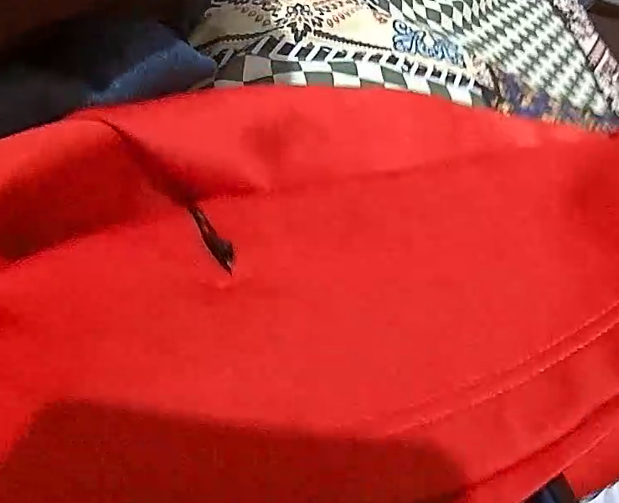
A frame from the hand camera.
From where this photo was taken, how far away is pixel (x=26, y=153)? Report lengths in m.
0.123 metres.
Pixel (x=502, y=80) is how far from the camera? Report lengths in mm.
325 millimetres.
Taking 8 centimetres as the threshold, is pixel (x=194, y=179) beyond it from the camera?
Yes.
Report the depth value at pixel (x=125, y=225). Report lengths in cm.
13.9 centimetres.
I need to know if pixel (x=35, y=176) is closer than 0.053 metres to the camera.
No.
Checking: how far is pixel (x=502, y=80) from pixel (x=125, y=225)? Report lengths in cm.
28.0 centimetres.
